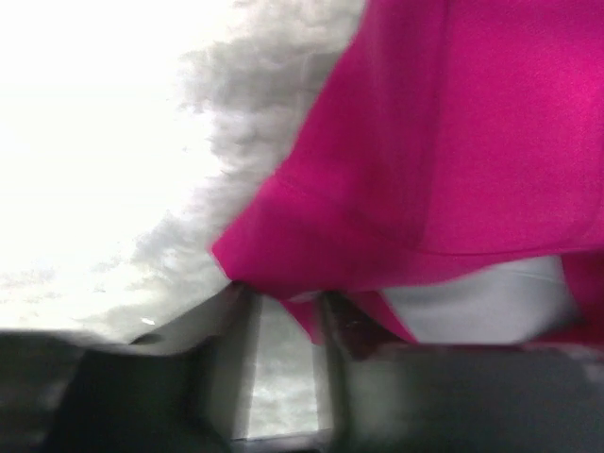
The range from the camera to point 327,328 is 84mm.
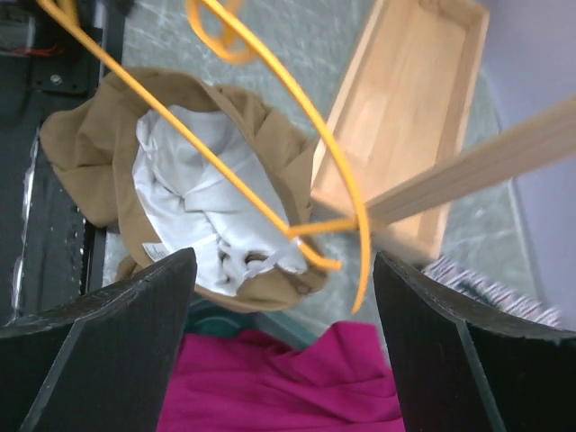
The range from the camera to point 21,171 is 432mm.
